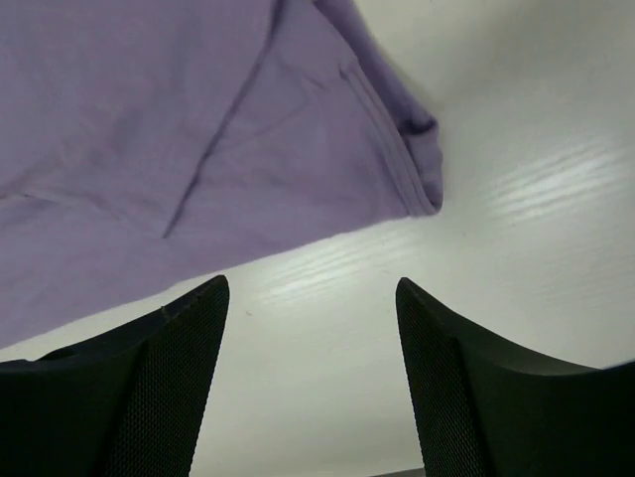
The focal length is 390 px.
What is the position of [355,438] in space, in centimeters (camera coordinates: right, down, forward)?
(2.5, 17.1, 32.6)

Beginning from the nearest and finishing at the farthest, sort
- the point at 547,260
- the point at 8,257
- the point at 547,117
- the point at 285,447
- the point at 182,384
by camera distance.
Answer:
the point at 182,384, the point at 547,117, the point at 547,260, the point at 8,257, the point at 285,447

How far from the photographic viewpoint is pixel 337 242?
0.251 metres

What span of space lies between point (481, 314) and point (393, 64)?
16.7cm

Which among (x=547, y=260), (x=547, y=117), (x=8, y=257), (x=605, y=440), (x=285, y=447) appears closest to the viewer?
(x=605, y=440)

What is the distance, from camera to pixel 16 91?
0.788ft

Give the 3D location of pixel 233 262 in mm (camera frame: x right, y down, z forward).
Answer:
(-64, 19, 270)

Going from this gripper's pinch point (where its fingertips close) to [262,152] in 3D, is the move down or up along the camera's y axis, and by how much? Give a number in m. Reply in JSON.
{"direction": "up", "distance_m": 0.069}

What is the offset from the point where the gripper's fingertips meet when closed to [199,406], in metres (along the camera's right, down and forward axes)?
(-0.032, 0.033, -0.032)

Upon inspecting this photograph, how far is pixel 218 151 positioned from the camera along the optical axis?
0.237m

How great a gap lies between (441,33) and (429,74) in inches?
0.77

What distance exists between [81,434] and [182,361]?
40 mm

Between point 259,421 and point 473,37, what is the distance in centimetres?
32.4

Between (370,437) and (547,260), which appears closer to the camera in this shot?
(547,260)

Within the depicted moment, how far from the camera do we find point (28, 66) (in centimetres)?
23.2

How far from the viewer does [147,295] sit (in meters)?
0.294

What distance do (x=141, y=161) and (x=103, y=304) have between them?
129mm

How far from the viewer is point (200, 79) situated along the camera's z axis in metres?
0.221

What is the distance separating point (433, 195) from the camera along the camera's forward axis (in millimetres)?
229

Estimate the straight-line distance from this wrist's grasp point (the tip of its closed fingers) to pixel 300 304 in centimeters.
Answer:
13.1

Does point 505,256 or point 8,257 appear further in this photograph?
point 8,257

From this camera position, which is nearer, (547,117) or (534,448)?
(534,448)

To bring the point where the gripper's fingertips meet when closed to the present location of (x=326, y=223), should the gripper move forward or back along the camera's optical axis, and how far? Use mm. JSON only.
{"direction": "forward", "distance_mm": 97}

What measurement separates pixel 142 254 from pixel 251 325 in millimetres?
94

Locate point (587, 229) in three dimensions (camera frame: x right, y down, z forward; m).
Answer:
(0.152, -0.004, 0.224)

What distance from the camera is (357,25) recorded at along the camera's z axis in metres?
0.198

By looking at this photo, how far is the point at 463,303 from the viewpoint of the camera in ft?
0.841
